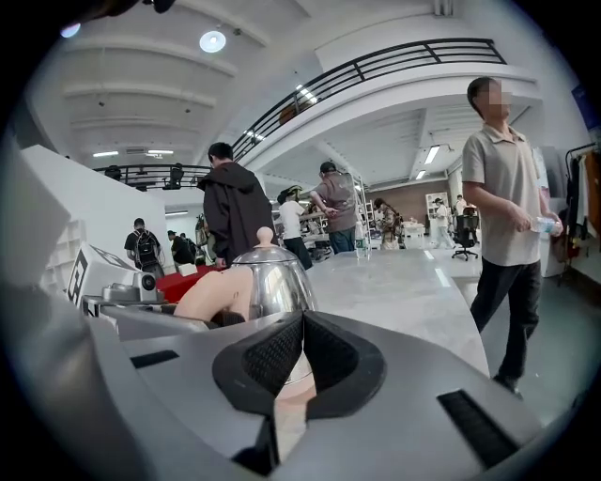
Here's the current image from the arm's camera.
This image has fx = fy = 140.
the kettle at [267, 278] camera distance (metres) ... 0.16
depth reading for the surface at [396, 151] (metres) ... 2.85
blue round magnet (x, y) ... not visible
